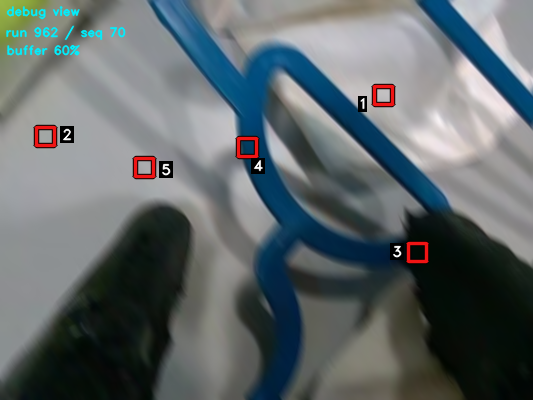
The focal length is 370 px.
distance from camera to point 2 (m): 0.108
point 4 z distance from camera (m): 0.092
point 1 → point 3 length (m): 0.071
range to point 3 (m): 0.091
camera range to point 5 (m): 0.113
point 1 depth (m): 0.139
